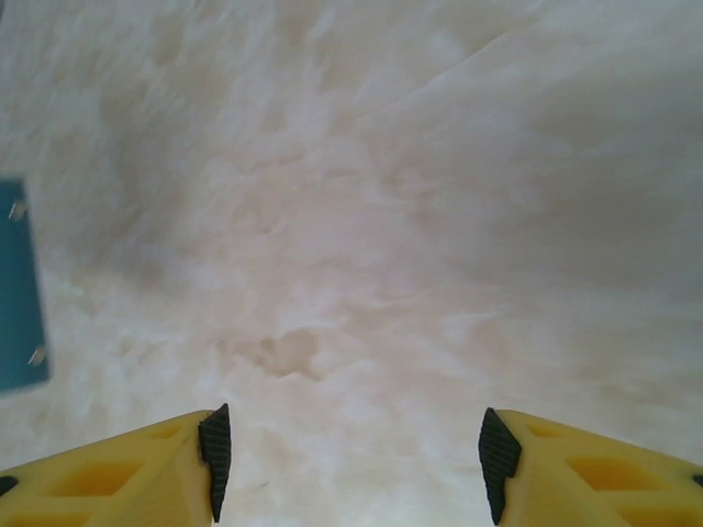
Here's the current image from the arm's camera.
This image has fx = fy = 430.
Measure how far the spot at pixel column 119, row 191 and the spot at pixel column 584, row 193 are from each other. [cm]
33.5
Along the viewing direction, how far away is the spot at pixel column 389, row 203 in cm?
22.7
Is the camera more than 8.5 cm away from the spot at pixel column 584, row 193? Yes or no?
Yes.
Distance from the spot at pixel column 447, row 258 to the spot at pixel column 293, row 47 in cm?
17.8
what's the real distance the spot at pixel column 389, row 203 to the spot at pixel column 165, row 127
[cm]
21.0
The spot at pixel column 119, row 191 vs the spot at pixel column 447, row 258: how much deeper into the scene is the first in cm?
14.3
Tell me the distance from the viewpoint to the spot at pixel column 298, row 109. [cm]
26.9
depth from camera for the spot at pixel column 293, row 47
[cm]
28.0
